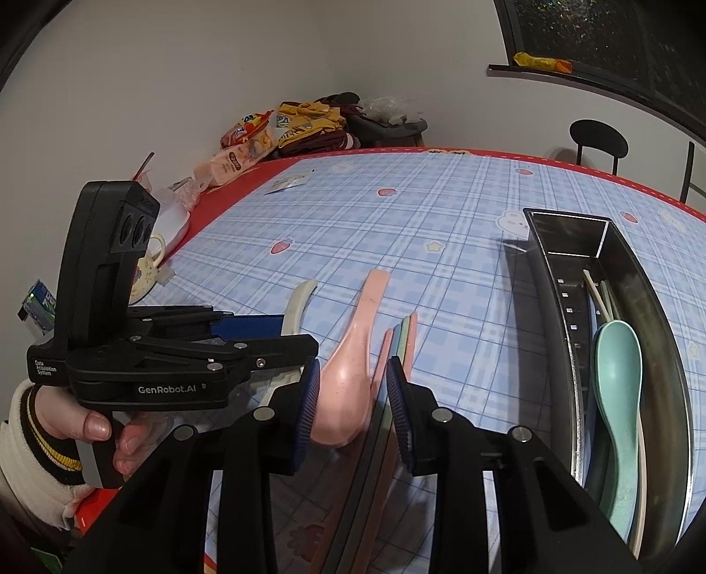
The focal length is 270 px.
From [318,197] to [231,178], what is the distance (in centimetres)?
44.9

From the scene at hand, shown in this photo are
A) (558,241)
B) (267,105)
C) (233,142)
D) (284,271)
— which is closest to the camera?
(558,241)

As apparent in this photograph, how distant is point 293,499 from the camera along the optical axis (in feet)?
0.389

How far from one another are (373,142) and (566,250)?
3.085 ft

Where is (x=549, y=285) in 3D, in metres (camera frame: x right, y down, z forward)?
(0.122, -0.005, 0.134)

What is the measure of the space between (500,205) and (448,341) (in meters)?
0.204

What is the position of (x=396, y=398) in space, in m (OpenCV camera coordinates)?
(0.017, 0.040, 0.096)

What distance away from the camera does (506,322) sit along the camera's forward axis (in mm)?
169

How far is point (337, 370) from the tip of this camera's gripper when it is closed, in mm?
31

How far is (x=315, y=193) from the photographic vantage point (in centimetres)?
41.4

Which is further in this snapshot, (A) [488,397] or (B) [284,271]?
(B) [284,271]

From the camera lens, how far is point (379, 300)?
0.683ft

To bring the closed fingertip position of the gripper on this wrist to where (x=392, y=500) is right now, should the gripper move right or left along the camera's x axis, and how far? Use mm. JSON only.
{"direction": "right", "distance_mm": 20}

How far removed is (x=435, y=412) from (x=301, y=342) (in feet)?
0.337

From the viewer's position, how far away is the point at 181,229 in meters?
0.424

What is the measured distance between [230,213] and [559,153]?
124.8 centimetres

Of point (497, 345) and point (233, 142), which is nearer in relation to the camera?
point (497, 345)

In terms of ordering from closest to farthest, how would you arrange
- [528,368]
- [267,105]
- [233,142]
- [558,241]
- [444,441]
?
[444,441] → [528,368] → [558,241] → [233,142] → [267,105]

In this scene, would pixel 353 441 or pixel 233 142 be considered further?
pixel 233 142

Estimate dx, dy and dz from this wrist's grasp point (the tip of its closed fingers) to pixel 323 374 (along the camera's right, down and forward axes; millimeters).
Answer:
(-18, 12, 28)

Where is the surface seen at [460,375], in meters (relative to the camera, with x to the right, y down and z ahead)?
(0.067, 0.050, 0.152)

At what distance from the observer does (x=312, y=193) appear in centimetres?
41.7

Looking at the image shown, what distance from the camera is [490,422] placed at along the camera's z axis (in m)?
0.125

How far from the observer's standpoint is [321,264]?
0.878 ft

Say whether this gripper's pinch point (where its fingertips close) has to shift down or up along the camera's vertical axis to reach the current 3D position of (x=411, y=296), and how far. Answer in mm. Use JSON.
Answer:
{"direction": "up", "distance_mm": 34}

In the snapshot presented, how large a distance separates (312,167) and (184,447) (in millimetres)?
571

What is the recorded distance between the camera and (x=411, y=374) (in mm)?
162
